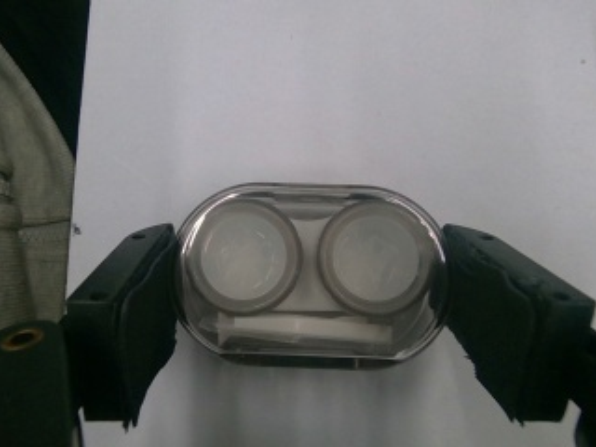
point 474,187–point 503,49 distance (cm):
4
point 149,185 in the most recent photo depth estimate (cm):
11
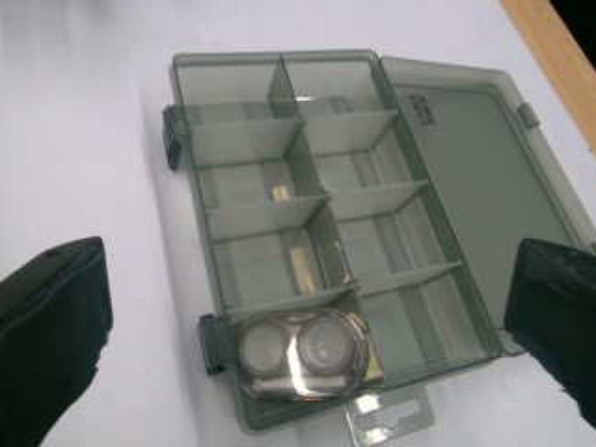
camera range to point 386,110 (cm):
24
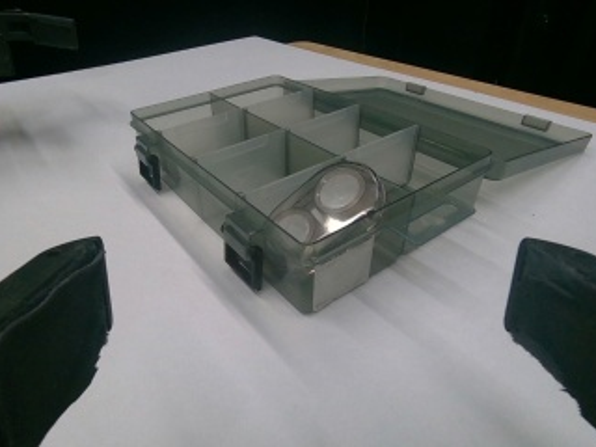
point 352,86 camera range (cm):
40
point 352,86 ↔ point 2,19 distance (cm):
31
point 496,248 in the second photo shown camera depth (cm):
27
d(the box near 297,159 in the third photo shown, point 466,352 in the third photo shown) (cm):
14
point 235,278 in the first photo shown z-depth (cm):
8
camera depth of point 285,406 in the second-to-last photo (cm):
17
